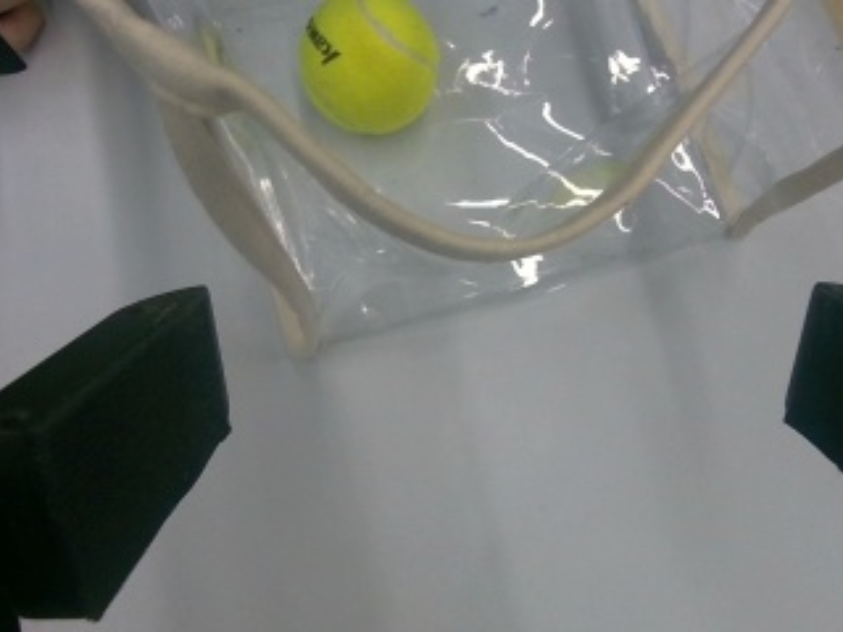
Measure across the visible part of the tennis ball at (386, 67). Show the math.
True size ≈ 6.2 cm
Edge pixels: (301, 67), (435, 67)
Size in the image = 435 - 301 = 134 px
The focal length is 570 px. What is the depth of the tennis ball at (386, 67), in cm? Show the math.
Distance = focal length × true size / size in the image = 570 × 6.2 / 134 = 26.4 cm
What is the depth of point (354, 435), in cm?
28.5
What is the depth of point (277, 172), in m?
0.311
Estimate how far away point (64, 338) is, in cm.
28.9
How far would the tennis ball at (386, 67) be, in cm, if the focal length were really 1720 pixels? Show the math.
Distance = focal length × true size / size in the image = 1720 × 6.2 / 134 = 79.6 cm
